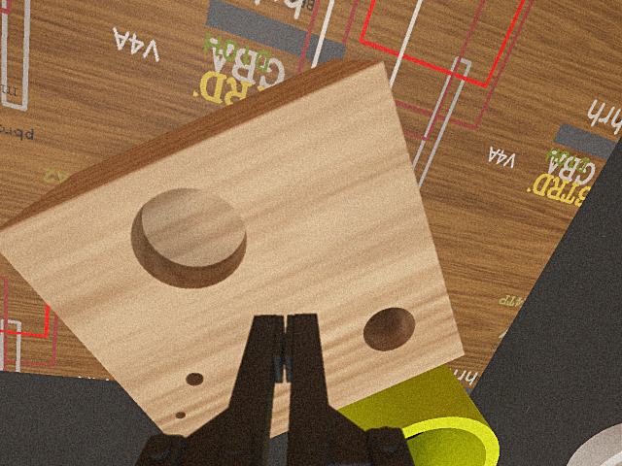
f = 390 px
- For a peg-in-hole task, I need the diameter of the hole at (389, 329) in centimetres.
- ~2 cm
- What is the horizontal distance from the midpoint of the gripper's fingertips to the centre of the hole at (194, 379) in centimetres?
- ~5 cm
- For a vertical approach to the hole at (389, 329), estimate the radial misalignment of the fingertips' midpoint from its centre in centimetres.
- ~5 cm
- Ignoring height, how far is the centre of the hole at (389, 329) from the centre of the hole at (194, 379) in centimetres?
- ~8 cm
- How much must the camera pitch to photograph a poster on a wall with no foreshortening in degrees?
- ~64°
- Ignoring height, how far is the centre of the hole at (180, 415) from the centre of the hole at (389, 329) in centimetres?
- ~9 cm
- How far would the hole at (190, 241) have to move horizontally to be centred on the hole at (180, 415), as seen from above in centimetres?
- ~8 cm
